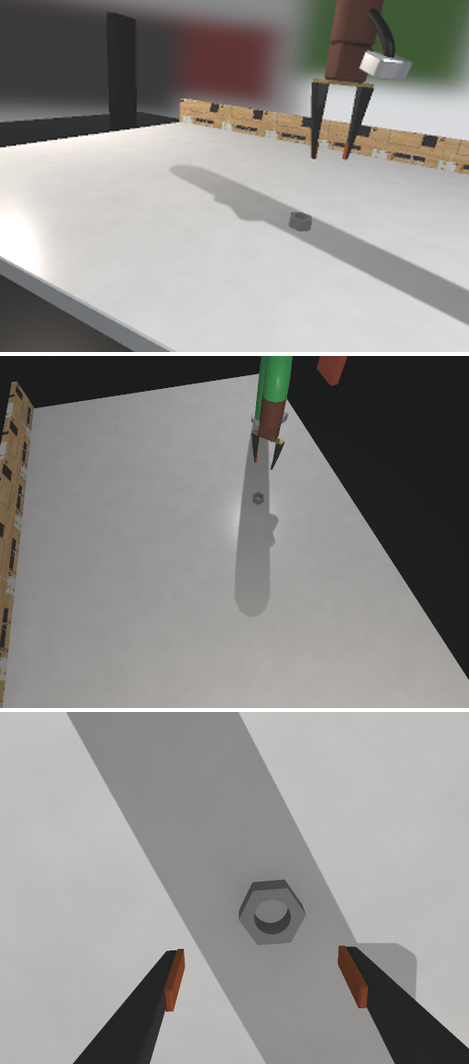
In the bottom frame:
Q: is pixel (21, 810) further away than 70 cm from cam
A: No
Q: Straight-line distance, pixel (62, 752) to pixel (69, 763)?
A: About 0.8 cm
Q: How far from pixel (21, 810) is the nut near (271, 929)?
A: About 18.6 cm
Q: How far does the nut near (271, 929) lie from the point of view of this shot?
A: About 28.2 cm
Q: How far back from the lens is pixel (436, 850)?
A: About 27.5 cm
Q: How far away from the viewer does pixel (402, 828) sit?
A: About 27.1 cm
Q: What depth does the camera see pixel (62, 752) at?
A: About 26.2 cm
